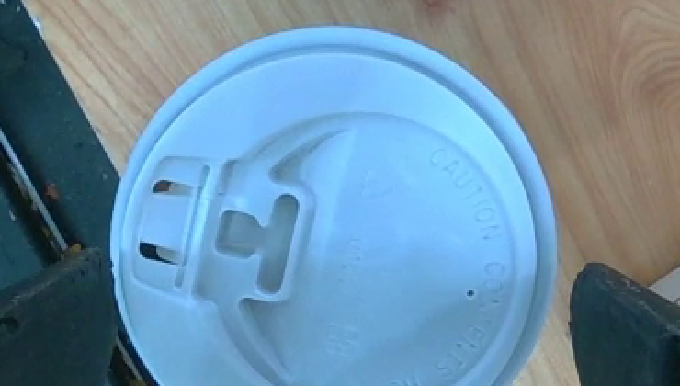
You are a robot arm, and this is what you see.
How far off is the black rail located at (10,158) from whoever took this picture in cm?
27.2 cm
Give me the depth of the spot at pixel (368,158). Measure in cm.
14.6 cm
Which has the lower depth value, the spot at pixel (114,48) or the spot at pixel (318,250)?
The spot at pixel (318,250)
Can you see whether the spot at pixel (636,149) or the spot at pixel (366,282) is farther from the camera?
The spot at pixel (636,149)
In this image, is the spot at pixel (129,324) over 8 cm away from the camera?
Yes
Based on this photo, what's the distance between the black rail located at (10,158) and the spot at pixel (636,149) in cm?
20.7 cm
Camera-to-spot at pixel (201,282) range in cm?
14.9 cm
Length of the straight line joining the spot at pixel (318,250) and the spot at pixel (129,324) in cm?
3.8 cm
